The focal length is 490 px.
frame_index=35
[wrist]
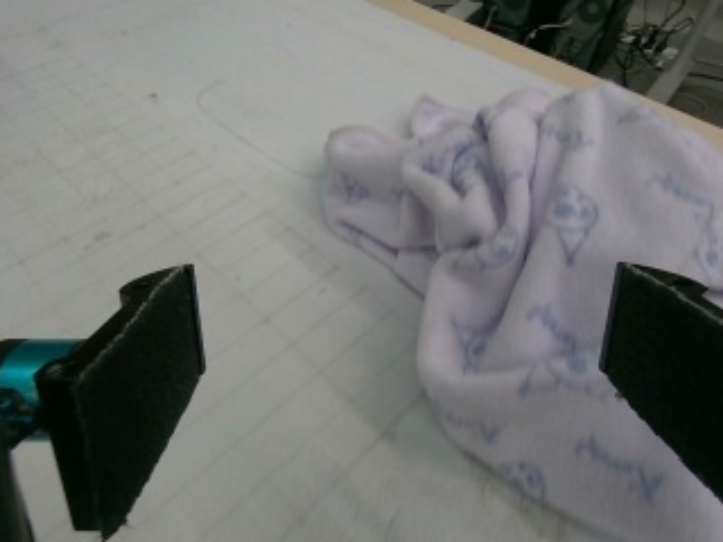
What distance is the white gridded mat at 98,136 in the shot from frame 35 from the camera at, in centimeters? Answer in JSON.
{"value_cm": 32.3}
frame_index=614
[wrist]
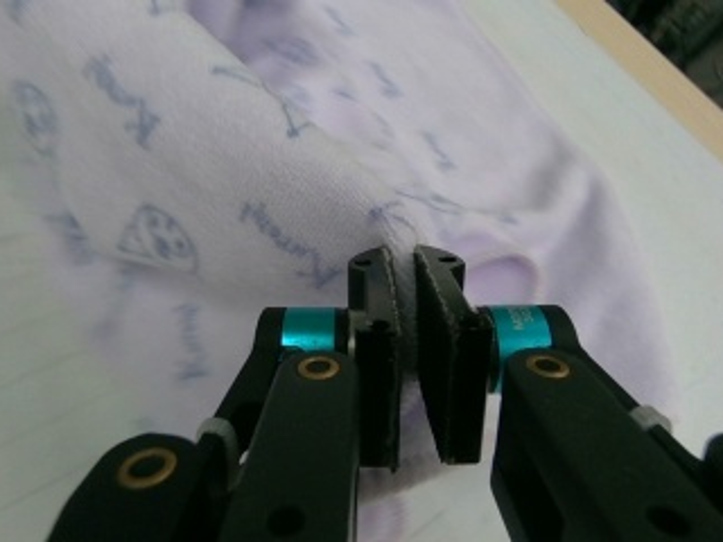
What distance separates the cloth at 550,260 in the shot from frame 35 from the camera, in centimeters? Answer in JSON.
{"value_cm": 16.9}
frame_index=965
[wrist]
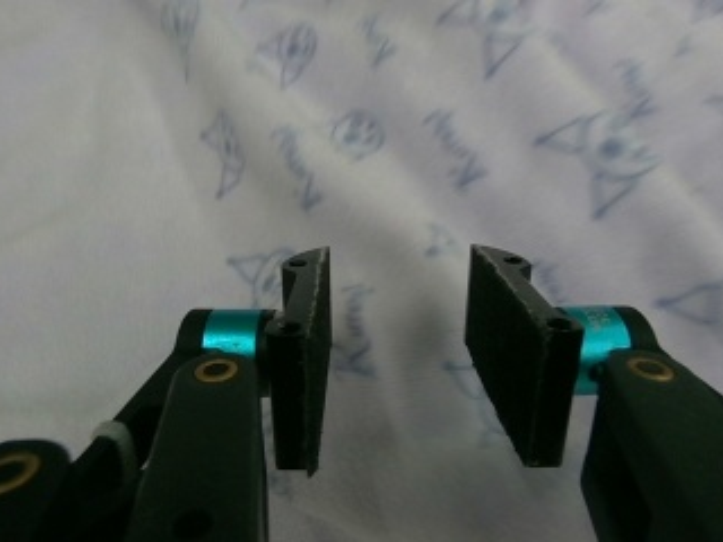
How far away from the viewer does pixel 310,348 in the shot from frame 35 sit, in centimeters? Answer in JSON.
{"value_cm": 22.6}
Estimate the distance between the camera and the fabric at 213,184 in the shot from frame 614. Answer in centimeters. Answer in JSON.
{"value_cm": 13.5}
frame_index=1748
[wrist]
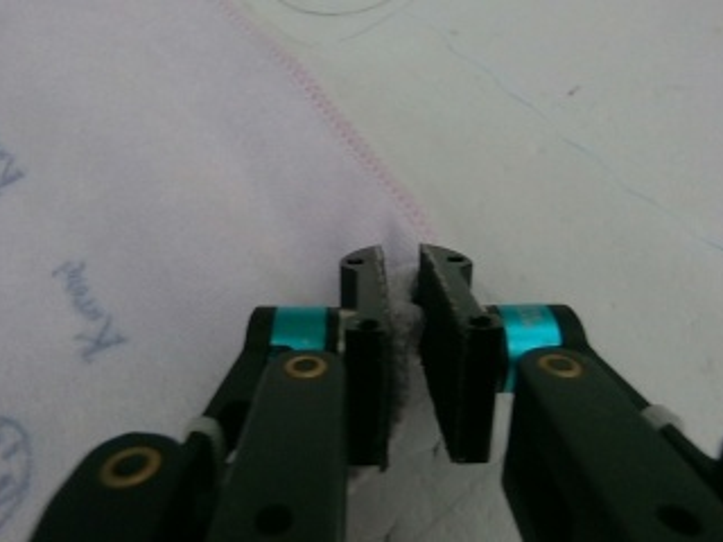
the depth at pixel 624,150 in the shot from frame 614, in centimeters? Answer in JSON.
{"value_cm": 28.4}
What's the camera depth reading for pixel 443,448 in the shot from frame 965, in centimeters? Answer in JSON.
{"value_cm": 12.8}
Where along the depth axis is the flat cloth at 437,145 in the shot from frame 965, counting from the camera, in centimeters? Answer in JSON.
{"value_cm": 17.6}
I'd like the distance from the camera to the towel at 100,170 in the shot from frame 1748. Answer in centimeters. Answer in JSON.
{"value_cm": 11.8}
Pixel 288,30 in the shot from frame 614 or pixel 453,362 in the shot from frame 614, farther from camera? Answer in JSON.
{"value": "pixel 288,30 in the shot from frame 614"}
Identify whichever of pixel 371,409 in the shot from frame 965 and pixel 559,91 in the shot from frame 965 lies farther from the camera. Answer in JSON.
{"value": "pixel 559,91 in the shot from frame 965"}
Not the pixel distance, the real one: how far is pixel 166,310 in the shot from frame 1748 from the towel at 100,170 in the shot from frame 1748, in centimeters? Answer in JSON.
{"value_cm": 4.4}
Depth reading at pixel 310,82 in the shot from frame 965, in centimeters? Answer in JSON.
{"value_cm": 19.0}
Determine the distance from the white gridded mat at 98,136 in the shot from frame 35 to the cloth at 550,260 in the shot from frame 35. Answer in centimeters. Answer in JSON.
{"value_cm": 29.8}
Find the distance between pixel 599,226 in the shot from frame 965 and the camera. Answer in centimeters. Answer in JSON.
{"value_cm": 16.1}
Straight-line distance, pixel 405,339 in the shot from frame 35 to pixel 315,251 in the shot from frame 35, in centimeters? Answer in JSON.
{"value_cm": 7.0}
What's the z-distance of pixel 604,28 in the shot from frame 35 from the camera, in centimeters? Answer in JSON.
{"value_cm": 147.9}
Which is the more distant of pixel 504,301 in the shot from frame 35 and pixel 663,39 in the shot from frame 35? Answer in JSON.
{"value": "pixel 663,39 in the shot from frame 35"}
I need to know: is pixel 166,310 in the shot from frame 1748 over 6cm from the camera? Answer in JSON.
{"value": true}
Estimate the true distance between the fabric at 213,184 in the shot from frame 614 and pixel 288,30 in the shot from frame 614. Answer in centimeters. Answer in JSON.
{"value_cm": 17.7}
